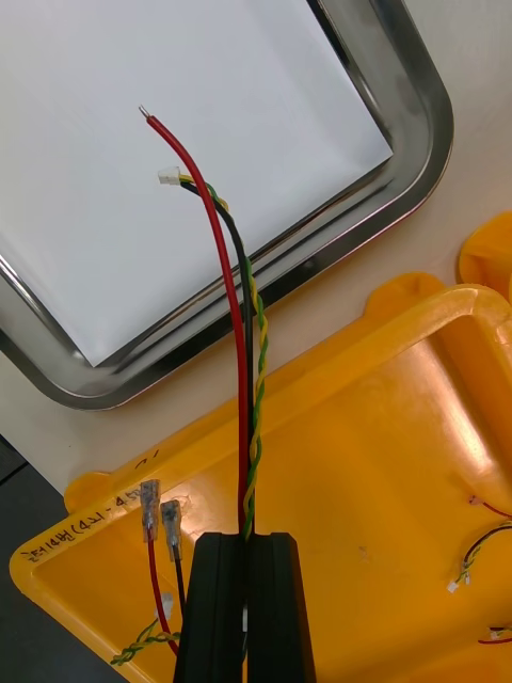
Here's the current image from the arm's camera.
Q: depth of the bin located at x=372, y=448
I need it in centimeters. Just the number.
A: 28.4
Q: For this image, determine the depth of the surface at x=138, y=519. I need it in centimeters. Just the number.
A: 31.1
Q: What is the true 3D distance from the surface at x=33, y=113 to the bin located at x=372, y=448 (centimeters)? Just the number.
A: 28.2
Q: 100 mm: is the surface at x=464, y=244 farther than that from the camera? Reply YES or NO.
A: YES
